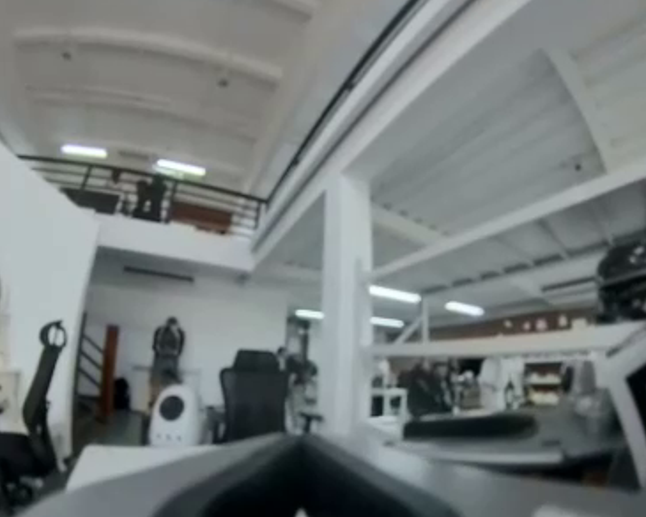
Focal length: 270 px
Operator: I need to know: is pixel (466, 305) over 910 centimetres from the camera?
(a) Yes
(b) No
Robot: b
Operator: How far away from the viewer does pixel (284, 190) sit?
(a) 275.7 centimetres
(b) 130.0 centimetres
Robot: a
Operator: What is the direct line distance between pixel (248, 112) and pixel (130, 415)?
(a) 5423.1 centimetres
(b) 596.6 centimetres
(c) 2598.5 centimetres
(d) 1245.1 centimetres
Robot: b
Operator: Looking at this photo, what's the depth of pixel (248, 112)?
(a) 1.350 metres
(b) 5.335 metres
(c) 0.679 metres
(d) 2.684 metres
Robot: b
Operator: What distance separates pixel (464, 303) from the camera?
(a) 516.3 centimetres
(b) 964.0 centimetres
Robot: a
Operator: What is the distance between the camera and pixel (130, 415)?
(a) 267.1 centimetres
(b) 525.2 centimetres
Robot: a
